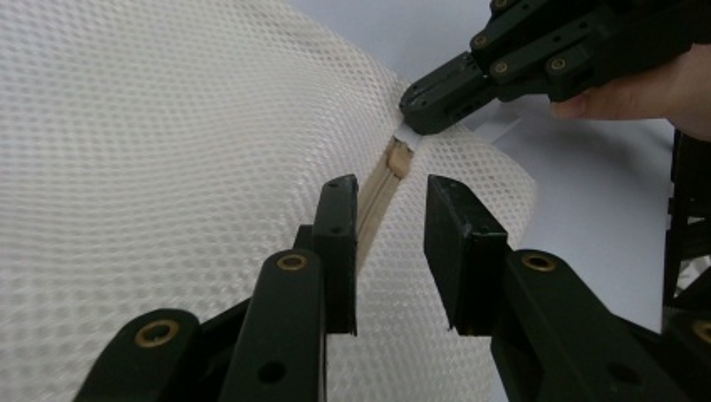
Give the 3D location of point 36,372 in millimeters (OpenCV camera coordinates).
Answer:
(-91, 49, 103)

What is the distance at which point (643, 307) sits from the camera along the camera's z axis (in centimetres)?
20.0

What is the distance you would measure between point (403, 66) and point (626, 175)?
16.5 centimetres

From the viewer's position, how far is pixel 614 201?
0.224 metres

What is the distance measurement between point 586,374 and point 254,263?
10.0 centimetres

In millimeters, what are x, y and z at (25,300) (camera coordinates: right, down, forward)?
(-100, 30, 109)

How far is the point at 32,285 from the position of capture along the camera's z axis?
0.112 meters

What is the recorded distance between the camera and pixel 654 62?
0.150 m

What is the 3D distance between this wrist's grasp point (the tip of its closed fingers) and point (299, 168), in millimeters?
58

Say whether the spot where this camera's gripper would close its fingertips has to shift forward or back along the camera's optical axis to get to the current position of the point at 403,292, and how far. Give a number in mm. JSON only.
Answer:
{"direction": "forward", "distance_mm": 41}

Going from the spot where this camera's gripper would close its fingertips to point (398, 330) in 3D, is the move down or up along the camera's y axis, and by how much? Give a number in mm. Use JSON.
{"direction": "down", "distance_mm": 50}

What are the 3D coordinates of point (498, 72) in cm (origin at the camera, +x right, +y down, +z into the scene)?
(6.1, -5.5, 15.4)

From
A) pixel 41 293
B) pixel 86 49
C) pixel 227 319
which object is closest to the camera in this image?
pixel 227 319

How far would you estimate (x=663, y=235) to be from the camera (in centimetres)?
22.8

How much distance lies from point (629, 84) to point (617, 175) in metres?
0.092

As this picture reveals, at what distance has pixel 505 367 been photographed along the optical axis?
73mm

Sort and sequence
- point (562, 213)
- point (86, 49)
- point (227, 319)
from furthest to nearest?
point (562, 213) > point (86, 49) > point (227, 319)

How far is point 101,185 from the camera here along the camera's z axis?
5.28 inches

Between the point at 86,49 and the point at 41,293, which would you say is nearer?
the point at 41,293

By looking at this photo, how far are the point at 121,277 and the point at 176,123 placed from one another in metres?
0.067

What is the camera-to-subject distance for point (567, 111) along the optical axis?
17.2 cm

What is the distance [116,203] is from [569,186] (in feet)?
0.756

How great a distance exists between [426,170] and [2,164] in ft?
0.549

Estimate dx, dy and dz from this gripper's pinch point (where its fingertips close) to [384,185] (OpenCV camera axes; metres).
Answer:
(0.004, -0.010, 0.060)

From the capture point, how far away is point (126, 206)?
134 millimetres

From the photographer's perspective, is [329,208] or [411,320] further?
[411,320]

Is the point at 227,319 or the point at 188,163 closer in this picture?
the point at 227,319
